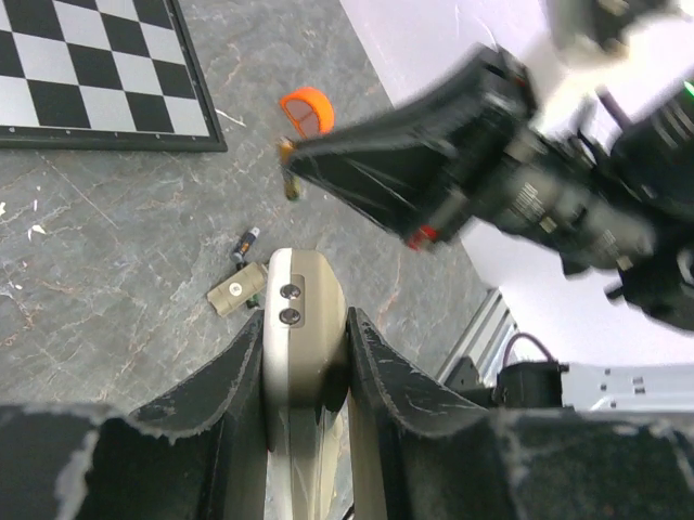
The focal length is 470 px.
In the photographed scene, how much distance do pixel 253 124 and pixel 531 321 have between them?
0.59m

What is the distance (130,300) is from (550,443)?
0.35m

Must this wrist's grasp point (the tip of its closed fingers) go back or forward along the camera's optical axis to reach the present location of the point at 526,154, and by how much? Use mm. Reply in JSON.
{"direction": "forward", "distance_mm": 71}

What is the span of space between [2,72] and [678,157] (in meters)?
0.39

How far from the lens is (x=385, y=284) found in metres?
0.58

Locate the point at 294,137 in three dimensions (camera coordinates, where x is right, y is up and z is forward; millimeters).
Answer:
(-62, 142, 541)

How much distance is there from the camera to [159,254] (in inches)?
14.29

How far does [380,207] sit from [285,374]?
183 mm

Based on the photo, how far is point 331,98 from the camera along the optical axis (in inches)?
24.71

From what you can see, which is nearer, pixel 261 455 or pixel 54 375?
pixel 261 455

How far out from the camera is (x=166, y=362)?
339 mm

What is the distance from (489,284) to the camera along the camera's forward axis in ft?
2.72

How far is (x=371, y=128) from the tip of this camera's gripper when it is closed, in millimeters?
144

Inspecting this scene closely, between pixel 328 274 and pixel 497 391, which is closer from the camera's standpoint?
pixel 328 274

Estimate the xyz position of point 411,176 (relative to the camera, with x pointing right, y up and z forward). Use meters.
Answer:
(0.035, 0.046, 0.260)

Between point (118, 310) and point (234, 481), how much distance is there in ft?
0.96

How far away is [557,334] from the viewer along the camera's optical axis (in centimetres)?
81.4

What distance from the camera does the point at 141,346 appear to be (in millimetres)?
329

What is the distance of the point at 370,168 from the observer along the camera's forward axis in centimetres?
26.2

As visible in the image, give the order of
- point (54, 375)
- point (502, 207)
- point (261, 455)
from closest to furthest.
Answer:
point (261, 455), point (502, 207), point (54, 375)

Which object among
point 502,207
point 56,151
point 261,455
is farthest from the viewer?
point 56,151

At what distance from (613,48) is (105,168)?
332 mm

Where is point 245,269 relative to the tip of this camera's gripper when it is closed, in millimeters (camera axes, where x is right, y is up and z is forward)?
(-78, 11, 262)

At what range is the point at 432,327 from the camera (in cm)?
63.5

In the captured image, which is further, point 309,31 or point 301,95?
point 309,31

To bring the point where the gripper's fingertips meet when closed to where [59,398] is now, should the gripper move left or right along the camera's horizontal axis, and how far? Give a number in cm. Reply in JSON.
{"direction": "left", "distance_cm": 16.8}

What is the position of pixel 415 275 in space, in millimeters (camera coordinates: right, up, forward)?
(92, -21, 645)
